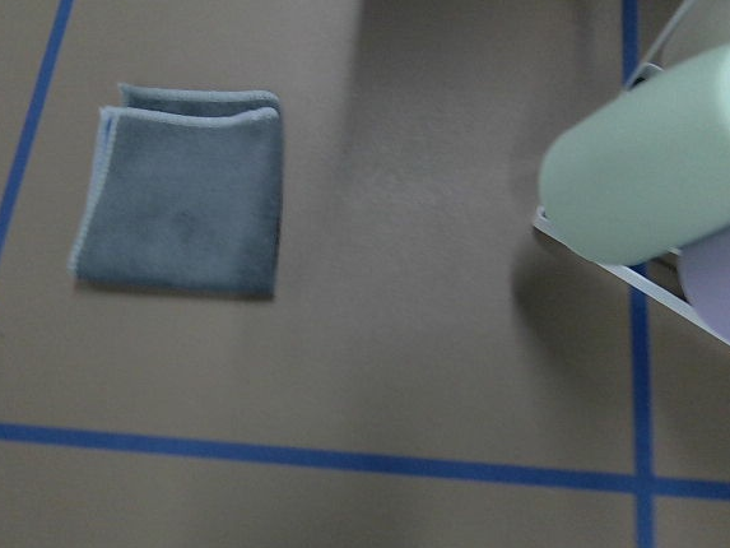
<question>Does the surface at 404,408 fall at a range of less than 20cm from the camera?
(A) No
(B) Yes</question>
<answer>(A) No</answer>
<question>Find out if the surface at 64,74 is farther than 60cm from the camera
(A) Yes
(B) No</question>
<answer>(B) No</answer>
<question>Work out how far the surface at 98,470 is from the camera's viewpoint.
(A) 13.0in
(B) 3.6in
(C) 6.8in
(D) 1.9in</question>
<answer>(A) 13.0in</answer>
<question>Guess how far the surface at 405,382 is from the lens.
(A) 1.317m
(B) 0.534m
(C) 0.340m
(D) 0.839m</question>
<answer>(C) 0.340m</answer>
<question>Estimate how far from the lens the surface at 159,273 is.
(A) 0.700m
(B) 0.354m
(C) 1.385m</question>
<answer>(B) 0.354m</answer>
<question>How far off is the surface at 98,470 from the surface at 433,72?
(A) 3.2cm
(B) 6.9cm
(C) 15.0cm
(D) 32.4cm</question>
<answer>(D) 32.4cm</answer>
